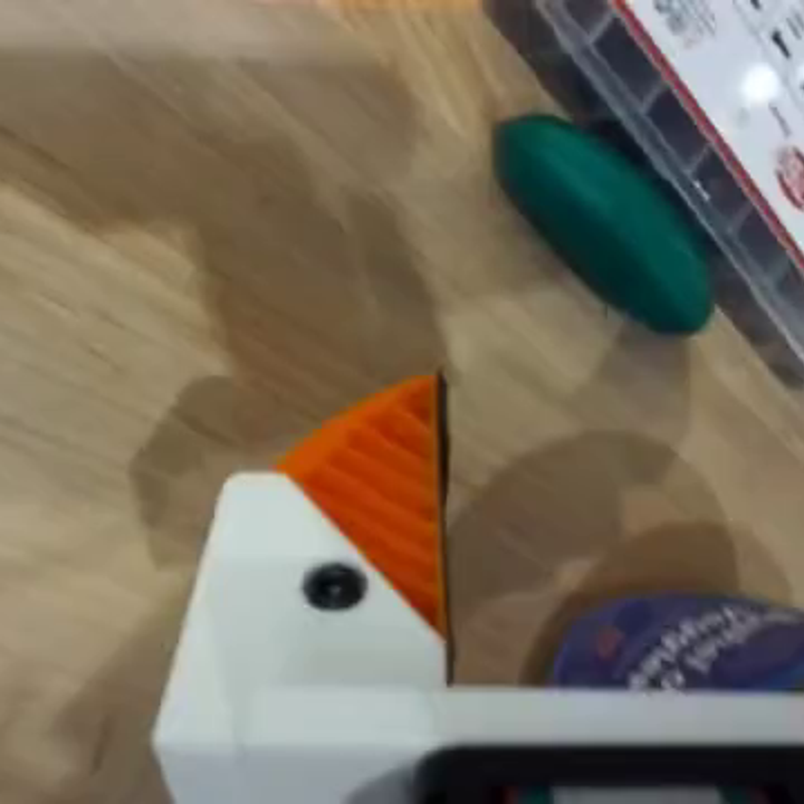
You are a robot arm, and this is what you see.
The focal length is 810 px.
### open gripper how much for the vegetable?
about 3.6 centimeters

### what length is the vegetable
about 9.1 centimeters

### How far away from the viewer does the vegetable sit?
about 24.0 centimeters

